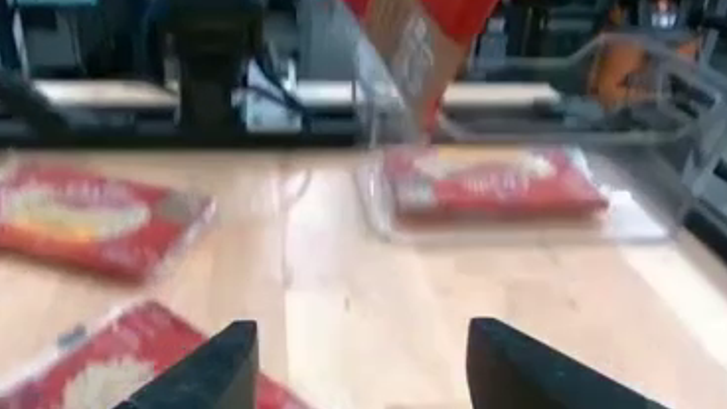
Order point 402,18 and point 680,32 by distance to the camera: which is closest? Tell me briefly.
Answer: Point 402,18, it seems.
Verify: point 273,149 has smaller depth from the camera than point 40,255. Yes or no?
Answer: no
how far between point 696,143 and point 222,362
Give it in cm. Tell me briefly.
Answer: Approximately 46.4 cm.
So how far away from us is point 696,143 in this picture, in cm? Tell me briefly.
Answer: I'd say 47.0 cm.
